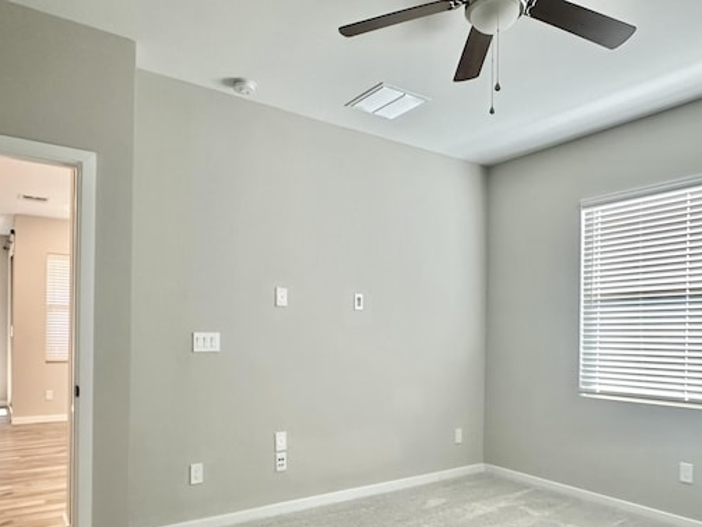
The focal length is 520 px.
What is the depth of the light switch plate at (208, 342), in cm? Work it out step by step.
Edges: (192, 342), (220, 342)
Actual size: about 17.8 cm
Size in the image = 220 - 192 = 28 px
Distance from the camera = focal length * actual size / size in the image = 520 * 17.8 / 28 = 330.6 cm
